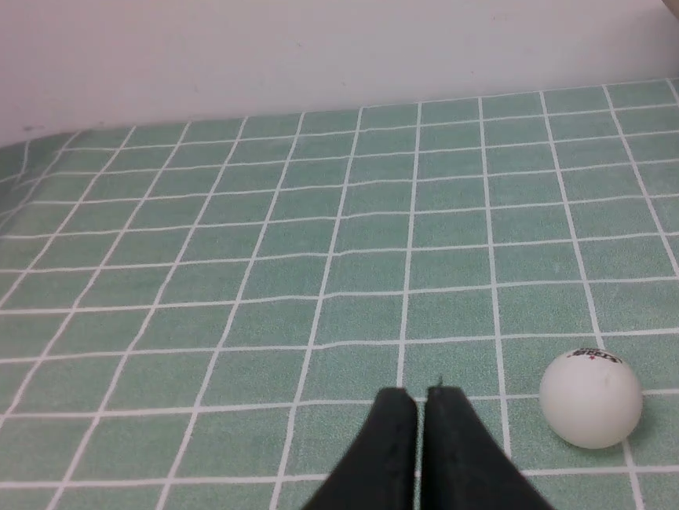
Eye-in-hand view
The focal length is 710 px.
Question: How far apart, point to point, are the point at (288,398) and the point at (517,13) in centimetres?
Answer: Straight-line distance, the point at (288,398) to the point at (517,13): 33.6cm.

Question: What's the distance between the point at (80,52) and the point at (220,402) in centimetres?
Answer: The distance of the point at (80,52) from the point at (220,402) is about 34.0cm.

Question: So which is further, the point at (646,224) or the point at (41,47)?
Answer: Of the point at (646,224) and the point at (41,47), the one with the larger depth is the point at (41,47).

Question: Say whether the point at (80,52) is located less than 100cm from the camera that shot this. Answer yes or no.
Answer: Yes

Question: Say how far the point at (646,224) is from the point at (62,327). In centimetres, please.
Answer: The distance separating the point at (646,224) and the point at (62,327) is roughly 31.9cm.

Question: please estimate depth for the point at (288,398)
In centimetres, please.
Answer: From where the picture was taken, the point at (288,398) is about 31.9cm away.

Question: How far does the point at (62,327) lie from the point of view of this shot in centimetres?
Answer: The picture puts the point at (62,327) at a depth of 38.0cm.

